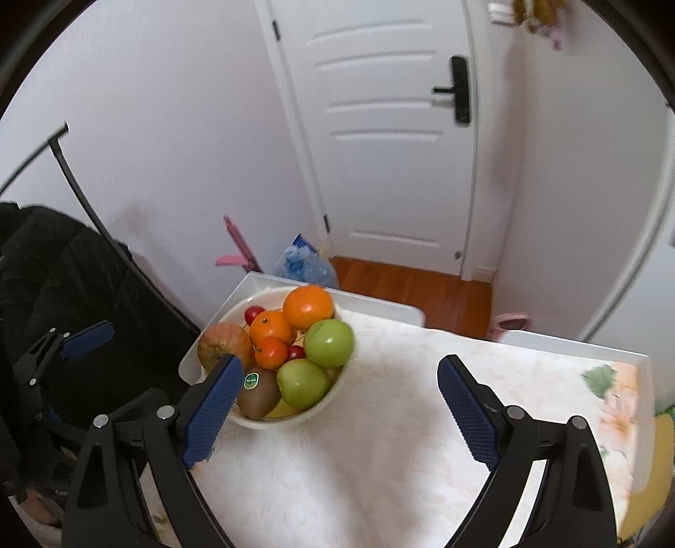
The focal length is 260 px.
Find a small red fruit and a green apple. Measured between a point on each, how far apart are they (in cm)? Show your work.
Small red fruit: at (252, 311), depth: about 34.1 cm
Green apple: at (329, 339), depth: about 25.0 cm
Gap across the image: about 11.1 cm
Depth gap = 34.1 - 25.0 = 9.1 cm
Total distance = sqrt(gap across the image^2 + depth gap^2) = sqrt(11.1^2 + 9.1^2) = 14.4 cm
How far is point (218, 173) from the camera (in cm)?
75.2
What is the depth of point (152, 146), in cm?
49.9
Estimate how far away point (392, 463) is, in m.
0.212
